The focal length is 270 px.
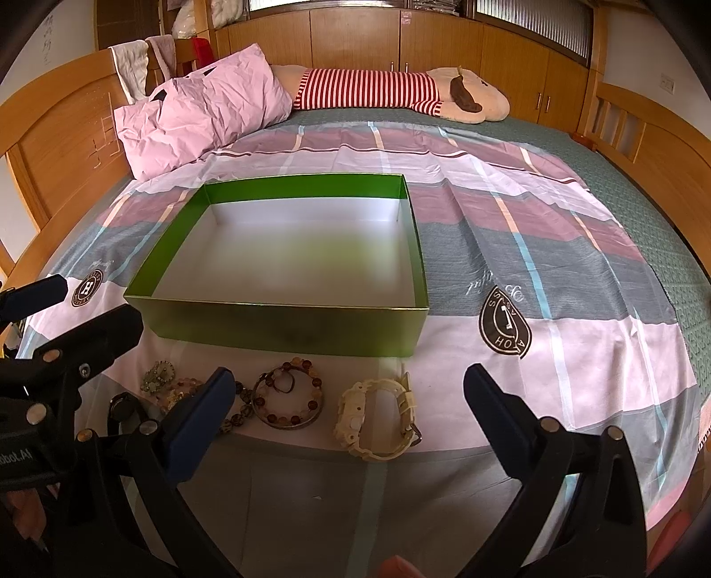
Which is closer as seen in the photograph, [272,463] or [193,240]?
[272,463]

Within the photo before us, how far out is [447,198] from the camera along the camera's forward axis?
0.40 meters

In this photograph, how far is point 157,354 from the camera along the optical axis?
23.5cm

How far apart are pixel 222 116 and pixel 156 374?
68.3cm

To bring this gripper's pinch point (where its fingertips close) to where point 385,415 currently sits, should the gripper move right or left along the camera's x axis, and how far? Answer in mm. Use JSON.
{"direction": "right", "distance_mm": 27}

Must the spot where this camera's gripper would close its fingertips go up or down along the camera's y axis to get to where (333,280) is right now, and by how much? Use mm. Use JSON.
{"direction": "up", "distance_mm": 48}

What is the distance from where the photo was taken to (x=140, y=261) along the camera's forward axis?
334 mm

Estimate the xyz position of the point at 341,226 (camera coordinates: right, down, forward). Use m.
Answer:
(-0.013, -0.086, 0.361)

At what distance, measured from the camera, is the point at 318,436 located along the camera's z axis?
0.19 m

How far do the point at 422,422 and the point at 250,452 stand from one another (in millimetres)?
141

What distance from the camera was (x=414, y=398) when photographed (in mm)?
212

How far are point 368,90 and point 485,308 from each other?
935 mm

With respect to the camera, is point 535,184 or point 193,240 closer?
point 193,240

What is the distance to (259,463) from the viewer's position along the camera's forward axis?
0.18 metres

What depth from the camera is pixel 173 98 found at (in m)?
0.48

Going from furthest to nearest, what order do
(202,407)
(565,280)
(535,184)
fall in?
(535,184) → (565,280) → (202,407)

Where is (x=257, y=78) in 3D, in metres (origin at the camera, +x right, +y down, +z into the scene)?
(-0.287, -0.651, 0.617)

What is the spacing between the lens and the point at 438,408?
0.20 metres

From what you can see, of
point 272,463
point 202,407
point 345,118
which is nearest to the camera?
point 202,407

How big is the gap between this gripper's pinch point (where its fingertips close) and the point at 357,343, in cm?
9.2

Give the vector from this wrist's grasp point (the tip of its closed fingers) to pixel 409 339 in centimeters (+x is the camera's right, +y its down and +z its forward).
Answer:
(4.5, 0.2, 8.2)

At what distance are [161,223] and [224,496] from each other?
442 mm

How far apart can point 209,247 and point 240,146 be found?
427mm

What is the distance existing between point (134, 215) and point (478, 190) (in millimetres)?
685

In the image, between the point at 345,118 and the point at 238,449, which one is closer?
the point at 238,449

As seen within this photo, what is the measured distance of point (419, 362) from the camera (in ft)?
0.77

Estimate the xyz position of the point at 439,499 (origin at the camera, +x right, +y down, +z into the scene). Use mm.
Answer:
(67, 158, 154)
